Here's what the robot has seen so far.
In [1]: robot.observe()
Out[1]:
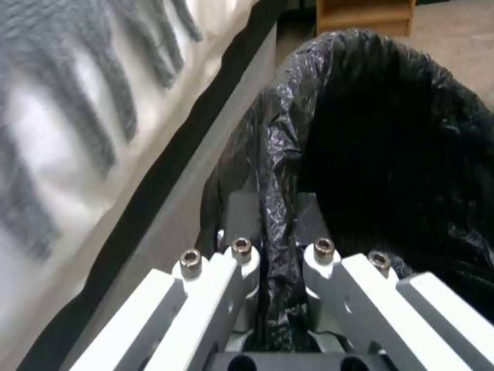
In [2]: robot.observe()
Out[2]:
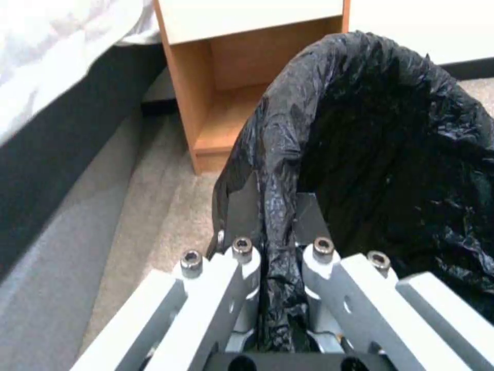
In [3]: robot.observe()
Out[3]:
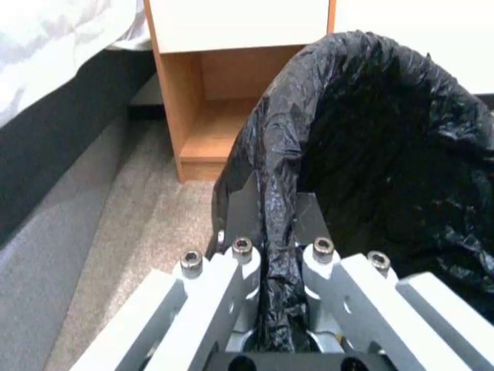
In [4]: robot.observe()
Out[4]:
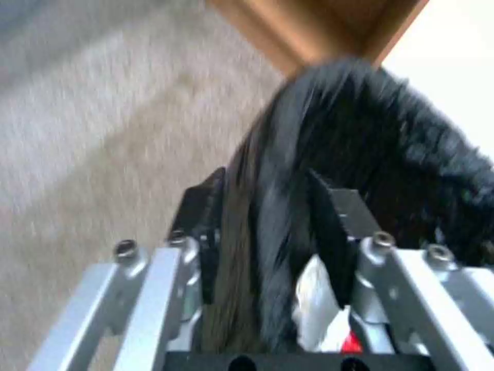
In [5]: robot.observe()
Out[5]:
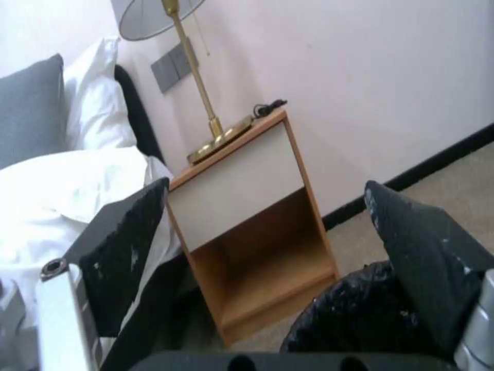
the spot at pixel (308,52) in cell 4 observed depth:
58.8 cm
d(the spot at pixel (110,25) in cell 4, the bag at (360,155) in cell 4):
45.9 cm
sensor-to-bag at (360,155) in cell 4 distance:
19.5 cm
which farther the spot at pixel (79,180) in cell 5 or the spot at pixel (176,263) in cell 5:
the spot at pixel (176,263) in cell 5
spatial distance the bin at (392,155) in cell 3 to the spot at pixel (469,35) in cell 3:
83.8 cm
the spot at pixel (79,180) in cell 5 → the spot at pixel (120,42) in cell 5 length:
67.9 cm
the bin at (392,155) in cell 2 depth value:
20.0 cm
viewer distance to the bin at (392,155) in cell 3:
20.3 cm
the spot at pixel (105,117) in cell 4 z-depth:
37.0 cm
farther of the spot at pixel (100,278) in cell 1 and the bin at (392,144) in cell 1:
the spot at pixel (100,278) in cell 1
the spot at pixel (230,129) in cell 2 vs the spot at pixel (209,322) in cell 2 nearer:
the spot at pixel (209,322) in cell 2
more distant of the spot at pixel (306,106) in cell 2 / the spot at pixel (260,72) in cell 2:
the spot at pixel (260,72) in cell 2
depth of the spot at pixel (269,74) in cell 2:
86.4 cm
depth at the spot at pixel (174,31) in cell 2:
53.1 cm
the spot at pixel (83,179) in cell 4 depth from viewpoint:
32.3 cm
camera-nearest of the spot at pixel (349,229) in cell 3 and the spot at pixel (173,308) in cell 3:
the spot at pixel (173,308) in cell 3
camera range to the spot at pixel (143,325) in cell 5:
61.3 cm
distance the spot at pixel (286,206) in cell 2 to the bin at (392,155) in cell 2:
14.1 cm
